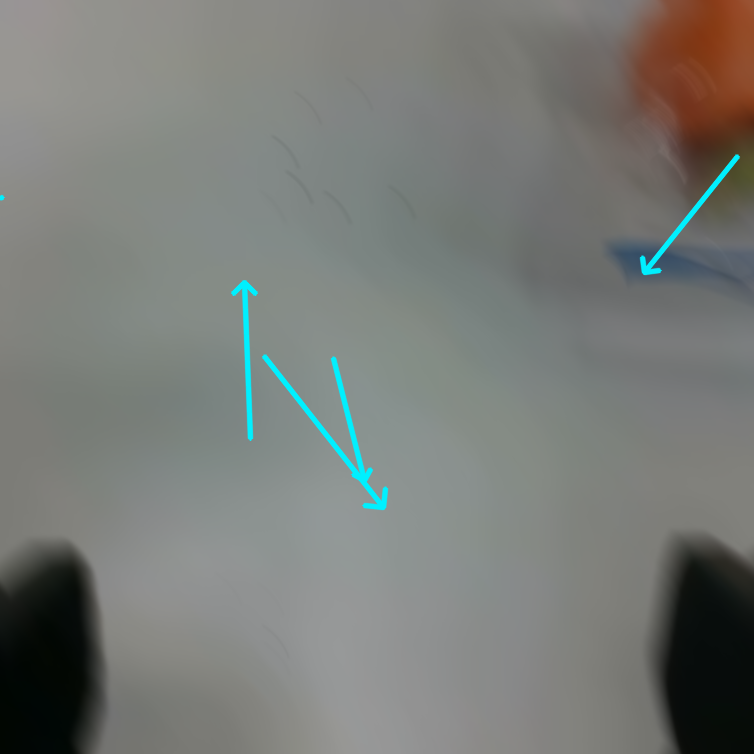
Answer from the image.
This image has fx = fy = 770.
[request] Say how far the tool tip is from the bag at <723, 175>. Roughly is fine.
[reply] Around 28 cm to the bag at <723, 175>.
